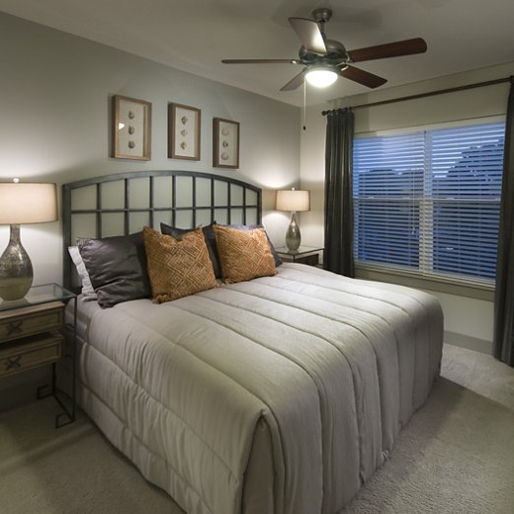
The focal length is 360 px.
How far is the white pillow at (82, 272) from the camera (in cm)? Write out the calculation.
Edge pixels: (74, 245), (90, 300)
True span ≈ 41.2 cm
Span in pixels = √((90 - 74)² + (300 - 245)²) = 57 px
Depth = focal length · true span / span in pixels = 360 · 41.2 / 57 = 260.2 cm
